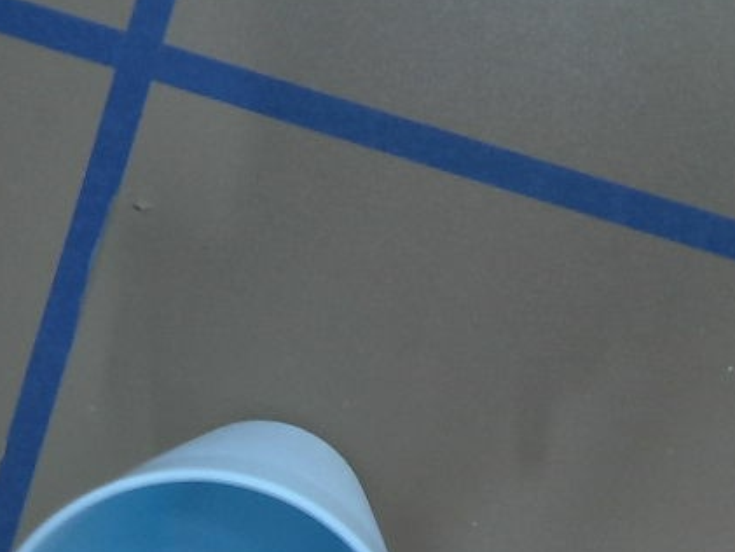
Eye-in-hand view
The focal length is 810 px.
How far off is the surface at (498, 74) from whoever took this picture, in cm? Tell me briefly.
Looking through the camera, the surface at (498, 74) is about 21.0 cm away.
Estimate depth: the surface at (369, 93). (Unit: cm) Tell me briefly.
From where the picture was taken, the surface at (369, 93) is about 21.0 cm away.
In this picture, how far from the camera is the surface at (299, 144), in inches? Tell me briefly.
In camera coordinates, the surface at (299, 144) has a depth of 8.3 in.
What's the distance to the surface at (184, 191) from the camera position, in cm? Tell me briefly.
From where the picture was taken, the surface at (184, 191) is about 21.2 cm away.
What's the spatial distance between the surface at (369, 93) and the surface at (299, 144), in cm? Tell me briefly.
The surface at (369, 93) and the surface at (299, 144) sit about 2.2 cm from each other.
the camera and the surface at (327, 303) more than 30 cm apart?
no
